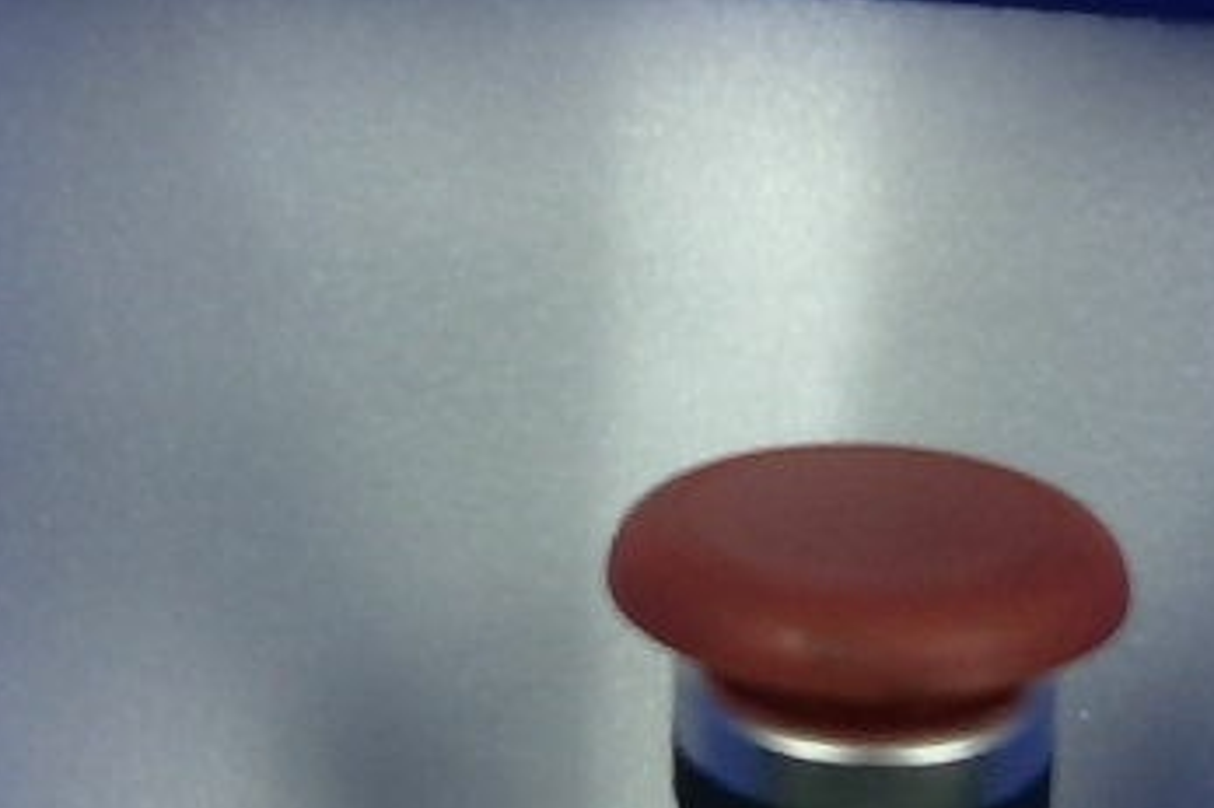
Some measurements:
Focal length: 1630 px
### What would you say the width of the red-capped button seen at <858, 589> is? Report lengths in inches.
1.7 in

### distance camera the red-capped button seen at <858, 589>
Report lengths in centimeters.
12.9 cm

